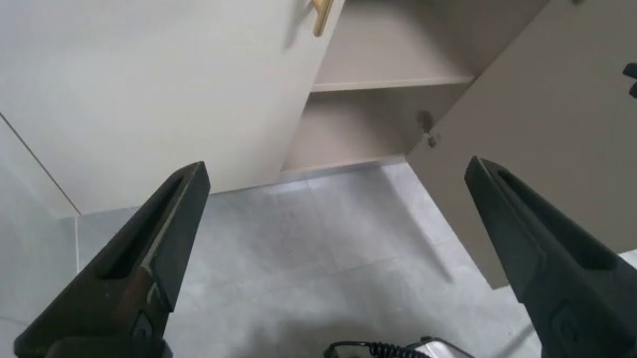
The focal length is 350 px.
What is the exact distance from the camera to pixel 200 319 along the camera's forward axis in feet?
2.302

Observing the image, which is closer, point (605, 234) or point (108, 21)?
point (108, 21)

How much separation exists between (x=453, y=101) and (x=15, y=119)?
0.745m

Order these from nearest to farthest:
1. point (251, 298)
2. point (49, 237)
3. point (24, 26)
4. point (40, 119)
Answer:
point (24, 26) < point (40, 119) < point (49, 237) < point (251, 298)

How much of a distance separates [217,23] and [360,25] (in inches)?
15.67

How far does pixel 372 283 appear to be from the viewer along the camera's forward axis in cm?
85.0

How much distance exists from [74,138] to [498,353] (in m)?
1.003

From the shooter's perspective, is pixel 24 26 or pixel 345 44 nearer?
pixel 24 26

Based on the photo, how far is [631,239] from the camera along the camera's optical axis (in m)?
0.535

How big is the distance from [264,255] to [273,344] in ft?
0.631

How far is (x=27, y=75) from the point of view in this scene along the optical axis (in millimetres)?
329

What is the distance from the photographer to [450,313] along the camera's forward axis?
0.876 m

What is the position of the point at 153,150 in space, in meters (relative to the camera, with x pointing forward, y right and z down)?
(0.517, -0.248, -0.043)

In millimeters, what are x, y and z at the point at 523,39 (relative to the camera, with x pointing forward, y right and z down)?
(605, 353, -241)

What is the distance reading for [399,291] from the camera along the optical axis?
33.94 inches

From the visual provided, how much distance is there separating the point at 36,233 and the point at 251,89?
1.277 ft

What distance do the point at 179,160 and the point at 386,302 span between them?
58.1cm

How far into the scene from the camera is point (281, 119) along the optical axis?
566 millimetres

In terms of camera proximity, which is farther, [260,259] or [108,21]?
[260,259]

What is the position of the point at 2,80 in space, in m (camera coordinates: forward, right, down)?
(0.324, -0.301, -0.093)

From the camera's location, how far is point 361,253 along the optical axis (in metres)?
0.880

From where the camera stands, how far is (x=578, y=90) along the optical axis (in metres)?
0.554

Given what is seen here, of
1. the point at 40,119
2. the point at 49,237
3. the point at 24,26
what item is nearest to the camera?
the point at 24,26
